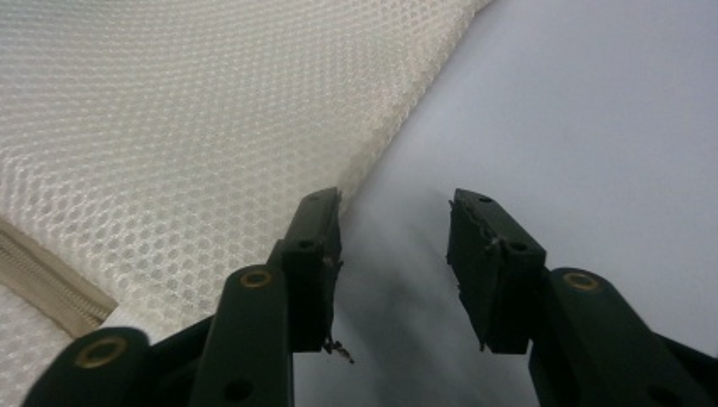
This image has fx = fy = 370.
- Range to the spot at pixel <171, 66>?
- 15 cm, roughly.
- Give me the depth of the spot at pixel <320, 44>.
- It's 16 cm away.
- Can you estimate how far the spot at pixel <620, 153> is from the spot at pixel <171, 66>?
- Around 18 cm.
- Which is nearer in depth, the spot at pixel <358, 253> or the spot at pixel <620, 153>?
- The spot at pixel <358, 253>, I think.
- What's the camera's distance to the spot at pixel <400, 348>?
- Its depth is about 11 cm.
